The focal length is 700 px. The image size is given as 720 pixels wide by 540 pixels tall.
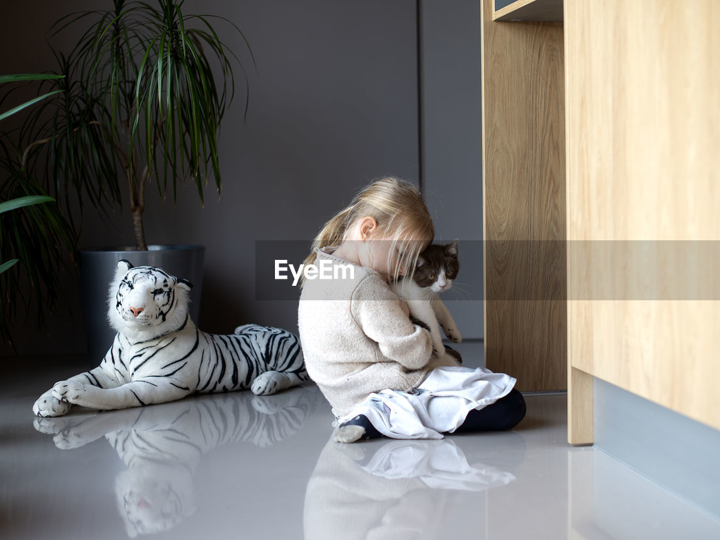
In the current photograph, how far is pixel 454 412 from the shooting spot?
1.61 meters

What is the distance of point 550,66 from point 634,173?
0.79 metres

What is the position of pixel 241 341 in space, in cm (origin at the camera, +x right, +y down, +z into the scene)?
(-37, 22, 220)

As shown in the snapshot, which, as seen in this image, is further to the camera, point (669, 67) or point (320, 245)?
point (320, 245)

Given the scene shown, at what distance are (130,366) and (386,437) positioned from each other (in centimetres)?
82

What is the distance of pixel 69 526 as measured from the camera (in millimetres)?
1168

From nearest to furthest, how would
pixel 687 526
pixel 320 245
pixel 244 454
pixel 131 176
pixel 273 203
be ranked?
pixel 687 526 < pixel 244 454 < pixel 320 245 < pixel 131 176 < pixel 273 203

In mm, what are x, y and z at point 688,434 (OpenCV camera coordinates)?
(570, 285, 1204)

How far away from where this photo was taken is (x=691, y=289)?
3.60ft

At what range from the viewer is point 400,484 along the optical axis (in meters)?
1.31

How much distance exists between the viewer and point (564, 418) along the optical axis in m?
1.75

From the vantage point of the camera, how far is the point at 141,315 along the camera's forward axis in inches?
77.1

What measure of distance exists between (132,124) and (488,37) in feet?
4.38

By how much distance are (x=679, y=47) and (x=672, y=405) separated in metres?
0.58

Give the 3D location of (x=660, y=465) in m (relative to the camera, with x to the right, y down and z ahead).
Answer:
(0.56, 0.36, 1.29)

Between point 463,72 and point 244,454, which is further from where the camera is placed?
point 463,72

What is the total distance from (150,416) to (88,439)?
0.22 meters

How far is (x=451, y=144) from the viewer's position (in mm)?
2972

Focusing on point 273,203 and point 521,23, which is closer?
point 521,23

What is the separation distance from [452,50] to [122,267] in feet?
5.46

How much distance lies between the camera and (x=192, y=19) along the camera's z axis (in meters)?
2.83

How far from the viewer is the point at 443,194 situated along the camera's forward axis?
9.77 ft

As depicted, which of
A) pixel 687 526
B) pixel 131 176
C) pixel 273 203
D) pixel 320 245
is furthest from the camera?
pixel 273 203
